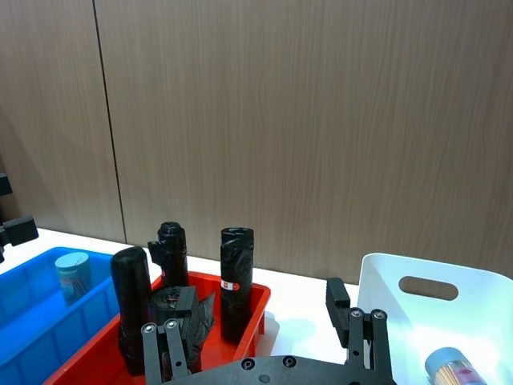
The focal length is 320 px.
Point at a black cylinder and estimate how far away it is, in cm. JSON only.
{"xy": [236, 238], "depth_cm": 41.9}
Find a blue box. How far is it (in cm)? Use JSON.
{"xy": [43, 330], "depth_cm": 37.8}
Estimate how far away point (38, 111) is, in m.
0.699
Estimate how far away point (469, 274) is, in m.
0.438
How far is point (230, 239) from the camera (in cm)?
42.2
